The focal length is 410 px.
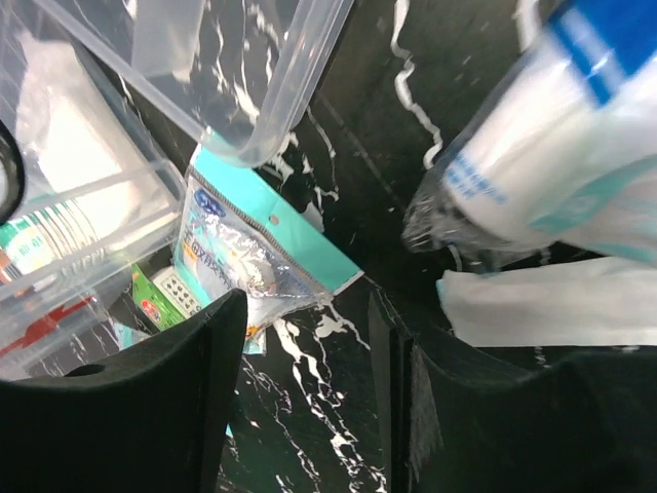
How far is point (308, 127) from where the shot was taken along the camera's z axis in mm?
144

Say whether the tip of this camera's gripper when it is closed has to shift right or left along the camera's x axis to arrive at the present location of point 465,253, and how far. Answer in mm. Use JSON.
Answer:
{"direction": "right", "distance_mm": 53}

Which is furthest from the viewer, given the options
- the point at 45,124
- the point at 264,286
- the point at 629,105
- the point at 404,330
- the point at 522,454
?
the point at 45,124

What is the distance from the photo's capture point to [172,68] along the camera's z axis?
0.16 m

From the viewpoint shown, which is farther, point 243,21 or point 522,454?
point 243,21

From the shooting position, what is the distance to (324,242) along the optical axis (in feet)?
0.51

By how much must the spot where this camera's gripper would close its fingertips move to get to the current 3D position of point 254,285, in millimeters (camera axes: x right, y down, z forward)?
(-25, -2, 28)

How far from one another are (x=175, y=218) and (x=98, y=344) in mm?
242

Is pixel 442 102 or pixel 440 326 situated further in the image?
pixel 440 326

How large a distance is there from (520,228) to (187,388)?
0.08 m

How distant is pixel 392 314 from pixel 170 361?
59mm

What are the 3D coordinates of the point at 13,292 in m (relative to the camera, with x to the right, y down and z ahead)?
(-0.110, 0.015, 0.139)

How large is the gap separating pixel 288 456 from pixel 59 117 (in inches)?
9.52

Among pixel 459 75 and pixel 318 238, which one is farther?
pixel 318 238

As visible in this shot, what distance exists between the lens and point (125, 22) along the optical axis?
0.17 metres

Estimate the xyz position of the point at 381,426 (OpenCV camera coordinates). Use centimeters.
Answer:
(1.6, 5.3, 12.1)

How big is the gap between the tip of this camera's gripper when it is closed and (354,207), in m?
0.04

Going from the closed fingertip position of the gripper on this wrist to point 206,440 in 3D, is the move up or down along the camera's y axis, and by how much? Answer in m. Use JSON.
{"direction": "down", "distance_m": 0.028}

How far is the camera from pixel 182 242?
0.19 m

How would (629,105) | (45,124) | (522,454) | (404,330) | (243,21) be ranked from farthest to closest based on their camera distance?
(45,124)
(243,21)
(404,330)
(629,105)
(522,454)

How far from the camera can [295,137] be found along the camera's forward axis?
0.15 m

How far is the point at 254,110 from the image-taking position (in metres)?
0.15

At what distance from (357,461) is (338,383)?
0.06 m

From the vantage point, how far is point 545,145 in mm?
81

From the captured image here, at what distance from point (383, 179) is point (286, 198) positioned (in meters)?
0.04

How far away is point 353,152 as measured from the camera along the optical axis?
0.14m

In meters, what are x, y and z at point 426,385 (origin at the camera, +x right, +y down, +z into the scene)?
(0.017, 0.024, 0.071)
